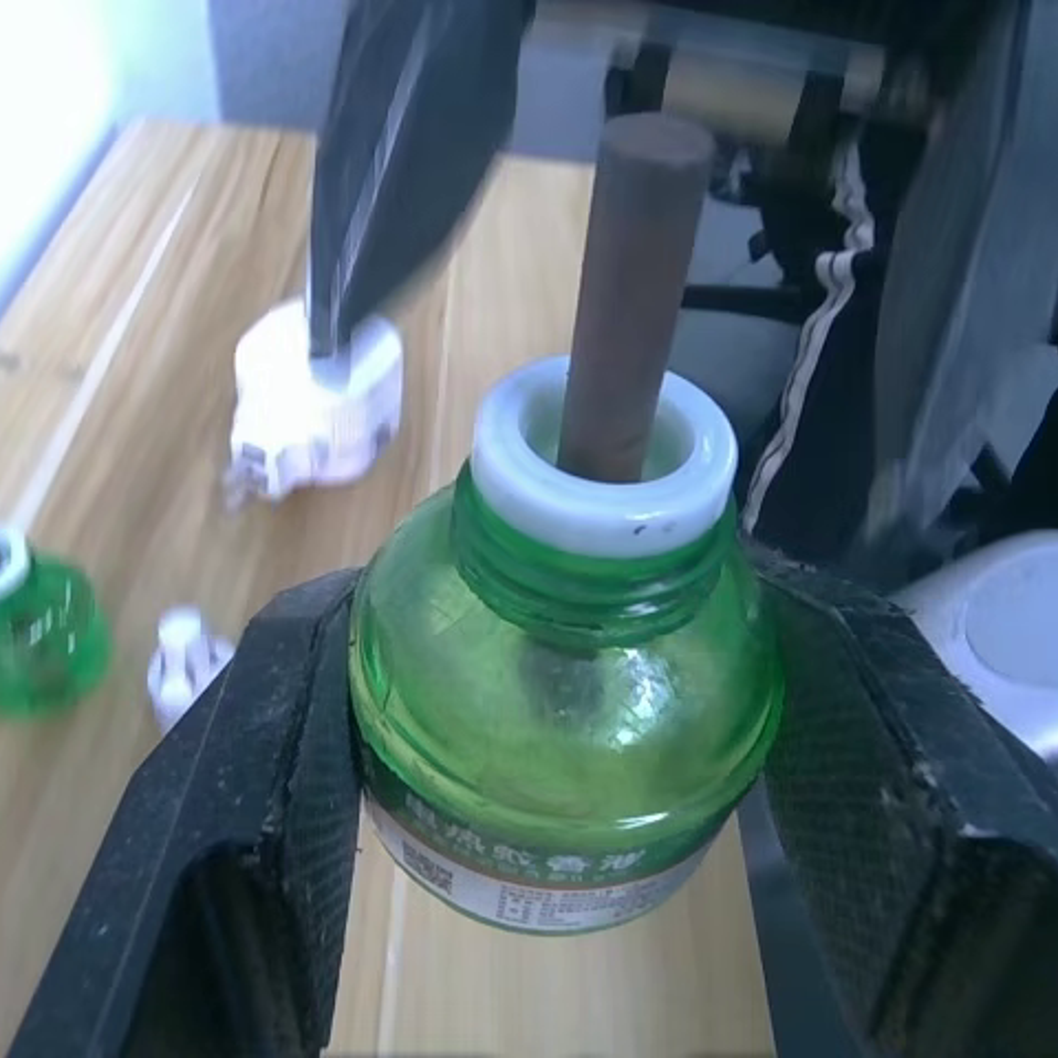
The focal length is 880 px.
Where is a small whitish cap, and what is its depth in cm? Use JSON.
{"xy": [188, 662], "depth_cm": 26.1}
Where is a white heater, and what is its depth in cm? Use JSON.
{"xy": [318, 408], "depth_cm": 31.2}
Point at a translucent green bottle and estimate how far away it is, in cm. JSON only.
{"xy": [547, 704], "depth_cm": 7.3}
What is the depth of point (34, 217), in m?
0.419
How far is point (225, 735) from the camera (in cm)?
6.6
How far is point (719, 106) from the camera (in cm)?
12.0
